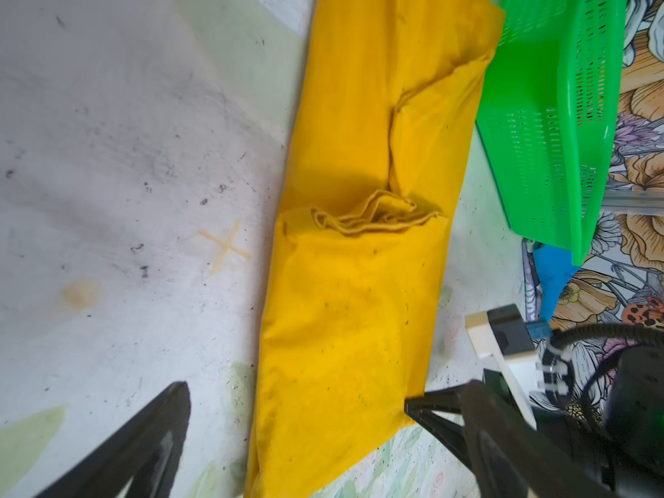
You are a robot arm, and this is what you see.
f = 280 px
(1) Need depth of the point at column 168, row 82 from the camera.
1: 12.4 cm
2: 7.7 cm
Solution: 1
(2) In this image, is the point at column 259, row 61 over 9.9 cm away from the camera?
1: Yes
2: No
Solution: 1
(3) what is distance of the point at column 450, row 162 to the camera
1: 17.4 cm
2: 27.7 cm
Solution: 2
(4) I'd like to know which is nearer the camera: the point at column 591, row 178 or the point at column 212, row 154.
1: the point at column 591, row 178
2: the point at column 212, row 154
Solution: 2
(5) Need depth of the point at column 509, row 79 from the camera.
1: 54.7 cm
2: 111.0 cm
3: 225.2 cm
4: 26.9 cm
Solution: 4
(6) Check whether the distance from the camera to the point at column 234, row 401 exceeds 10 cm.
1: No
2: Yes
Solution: 2
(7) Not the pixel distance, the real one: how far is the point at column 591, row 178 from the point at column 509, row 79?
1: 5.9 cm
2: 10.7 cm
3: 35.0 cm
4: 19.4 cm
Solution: 3
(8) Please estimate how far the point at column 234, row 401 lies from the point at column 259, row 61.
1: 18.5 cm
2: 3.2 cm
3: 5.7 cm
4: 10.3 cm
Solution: 1
